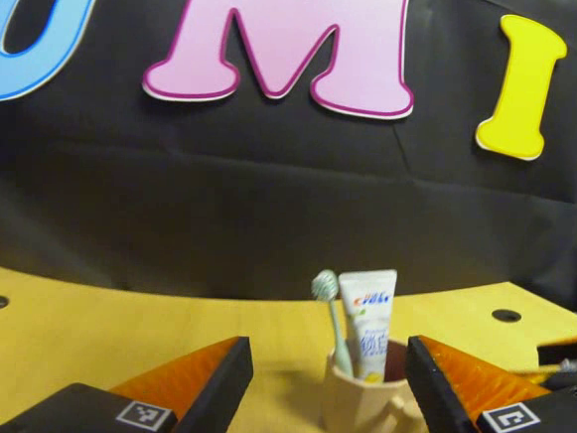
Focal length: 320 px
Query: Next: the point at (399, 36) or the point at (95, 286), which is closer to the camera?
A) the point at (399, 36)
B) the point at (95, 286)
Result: A)
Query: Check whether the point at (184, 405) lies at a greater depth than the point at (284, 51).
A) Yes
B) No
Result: B)
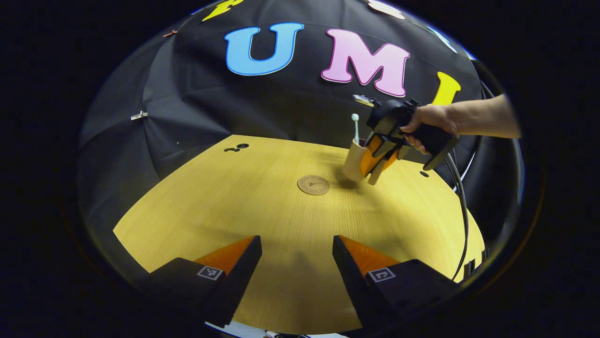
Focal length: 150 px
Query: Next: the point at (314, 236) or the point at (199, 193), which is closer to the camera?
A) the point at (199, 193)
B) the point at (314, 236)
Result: B)
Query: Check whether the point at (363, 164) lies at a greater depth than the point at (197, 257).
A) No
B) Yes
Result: B)
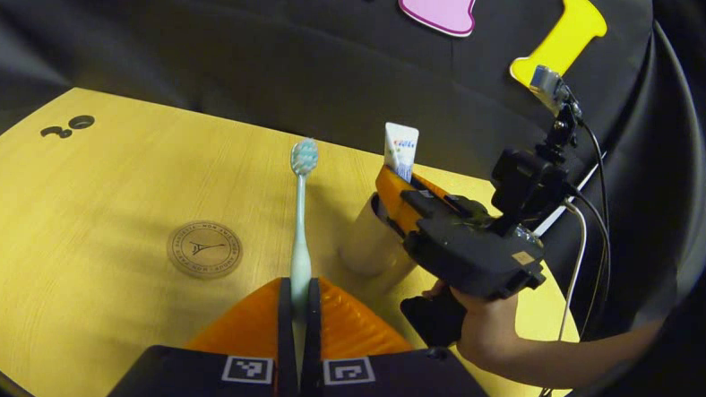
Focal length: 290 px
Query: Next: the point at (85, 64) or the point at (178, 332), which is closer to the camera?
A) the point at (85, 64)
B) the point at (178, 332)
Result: B)
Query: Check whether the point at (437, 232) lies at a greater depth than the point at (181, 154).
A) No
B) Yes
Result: A)
